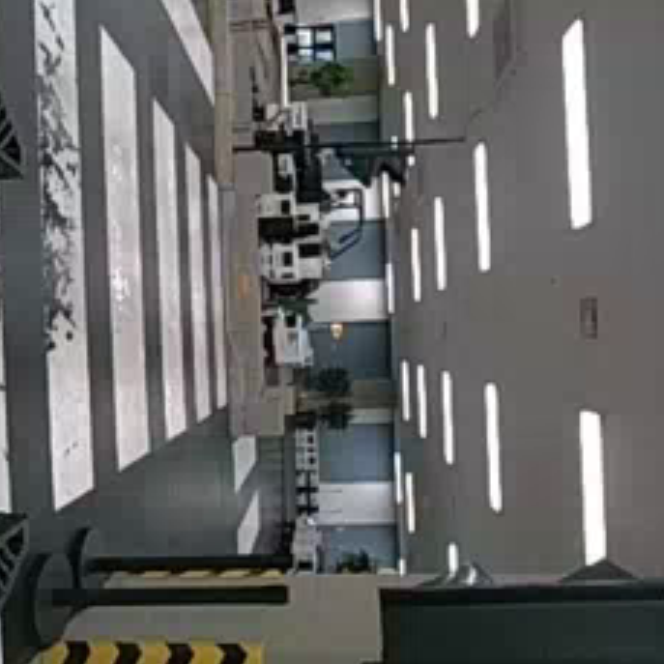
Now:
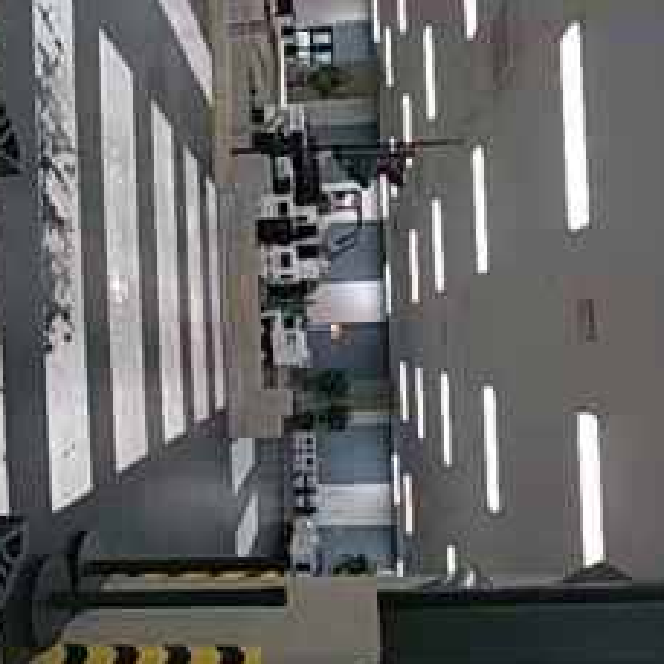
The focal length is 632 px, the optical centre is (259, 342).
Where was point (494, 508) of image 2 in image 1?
[496, 507]
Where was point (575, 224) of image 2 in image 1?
[577, 222]
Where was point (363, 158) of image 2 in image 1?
[365, 156]
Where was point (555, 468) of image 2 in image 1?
[557, 466]
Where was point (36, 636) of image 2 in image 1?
[38, 634]
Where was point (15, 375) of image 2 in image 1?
[17, 373]
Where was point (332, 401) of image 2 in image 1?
[333, 400]
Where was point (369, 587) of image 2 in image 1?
[371, 585]
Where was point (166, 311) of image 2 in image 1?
[168, 310]
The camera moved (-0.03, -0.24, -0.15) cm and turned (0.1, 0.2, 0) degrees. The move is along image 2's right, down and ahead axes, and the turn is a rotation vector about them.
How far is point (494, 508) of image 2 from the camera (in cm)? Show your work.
Match in image 1: (496, 507)
Lens distortion: small
With the camera's turn undone = (496, 507) rotated by (-0.1, -0.2, 0) degrees = (494, 508)
Parallax in x = 494 − 494 = 0 px, too small to triangulate
Depth by eye ≈ 617.8 cm
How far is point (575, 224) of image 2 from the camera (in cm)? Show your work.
Match in image 1: (577, 222)
Lens distortion: small
With the camera's turn undone = (577, 222) rotated by (-0.1, -0.2, 0) degrees = (574, 223)
Parallax in x = 574 − 575 = -1 px, too small to triangulate
Depth by eye ≈ 396.6 cm
